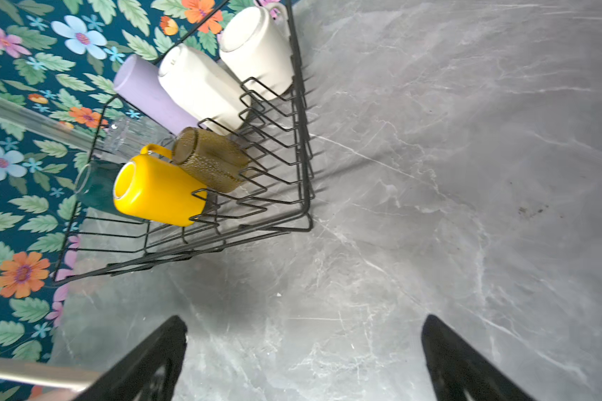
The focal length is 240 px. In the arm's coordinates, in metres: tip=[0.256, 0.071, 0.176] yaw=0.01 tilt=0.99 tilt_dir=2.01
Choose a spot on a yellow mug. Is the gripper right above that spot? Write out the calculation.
Yellow mug: pixel (154, 187)
Where the gripper would land: (390, 313)
Offset right in the image ≈ -0.252 m
Offset up in the image ≈ 0.135 m
Image right, in the arm's axes = (cos(yaw), sin(yaw)) = (cos(0.01), sin(0.01)) = (1.000, 0.010)
Image up, in the arm's axes = (-sin(yaw), cos(yaw)) = (-0.010, 1.000)
Move = offset right × image right + offset up × image up = -0.252 × (1.000, 0.010) + 0.135 × (-0.010, 1.000) = (-0.253, 0.132) m
New position = tip + move = (0.256, 0.071) + (-0.253, 0.132) = (0.003, 0.203) m
Length of the move = √((-0.253)² + 0.132²) = 0.285 m
Lined up (within 0.02 m)? 0.285 ≥ 0.02, so no
